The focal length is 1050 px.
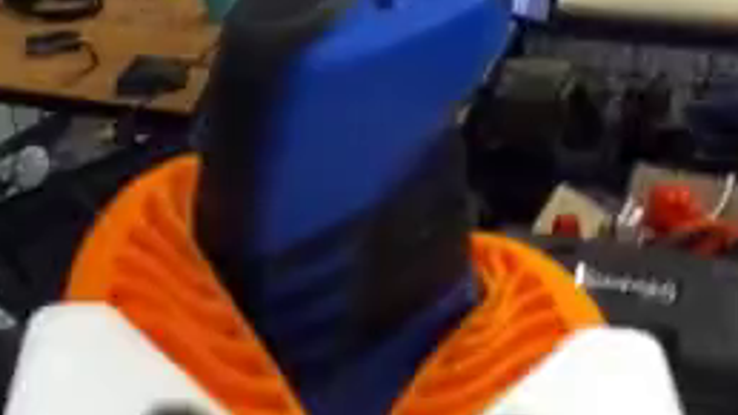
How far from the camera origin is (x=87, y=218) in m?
1.08

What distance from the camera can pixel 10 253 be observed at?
1.03 metres

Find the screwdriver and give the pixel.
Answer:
(344, 173)

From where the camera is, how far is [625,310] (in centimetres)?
84.7

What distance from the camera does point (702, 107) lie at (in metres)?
2.81

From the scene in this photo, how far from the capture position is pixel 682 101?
2.94m

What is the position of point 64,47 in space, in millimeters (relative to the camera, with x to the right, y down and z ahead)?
(-540, -285, 1818)

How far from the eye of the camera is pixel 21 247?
1039 mm

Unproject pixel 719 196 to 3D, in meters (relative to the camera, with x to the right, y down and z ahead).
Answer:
(0.423, -0.015, 1.296)

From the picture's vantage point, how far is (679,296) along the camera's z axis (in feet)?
2.82

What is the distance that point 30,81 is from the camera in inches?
66.22
